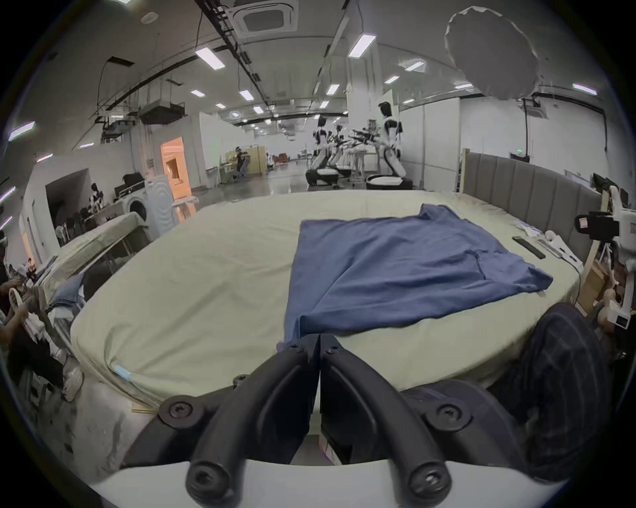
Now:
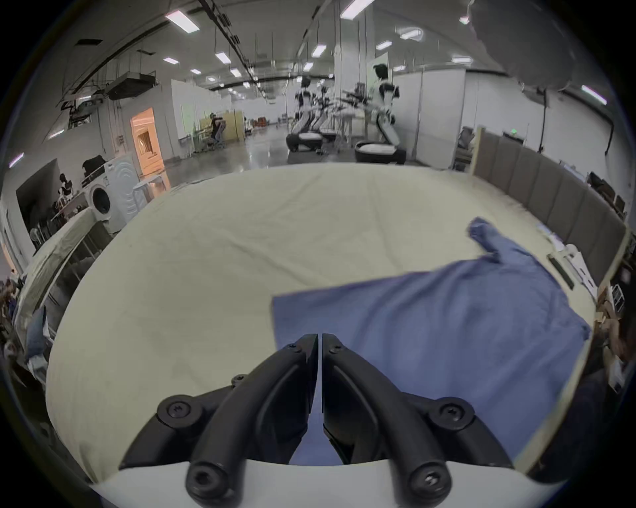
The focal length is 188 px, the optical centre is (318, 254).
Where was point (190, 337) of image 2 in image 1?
[248, 257]
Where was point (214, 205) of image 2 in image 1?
[256, 212]
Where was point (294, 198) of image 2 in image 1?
[311, 208]
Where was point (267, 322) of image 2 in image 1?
[292, 250]
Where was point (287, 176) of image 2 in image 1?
[306, 197]
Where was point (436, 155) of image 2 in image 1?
[441, 183]
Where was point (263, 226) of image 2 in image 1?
[290, 220]
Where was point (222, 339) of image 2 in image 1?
[267, 256]
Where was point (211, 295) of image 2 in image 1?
[261, 244]
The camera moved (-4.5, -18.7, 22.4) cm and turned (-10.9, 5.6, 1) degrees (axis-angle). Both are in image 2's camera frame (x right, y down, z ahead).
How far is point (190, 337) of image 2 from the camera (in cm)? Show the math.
In image 1: (248, 257)
Lens distortion: too large to triangulate
Estimated depth ≈ 20.5 cm
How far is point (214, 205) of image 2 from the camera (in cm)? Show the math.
In image 1: (256, 212)
Lens distortion: too large to triangulate
Estimated depth ≈ 52.5 cm
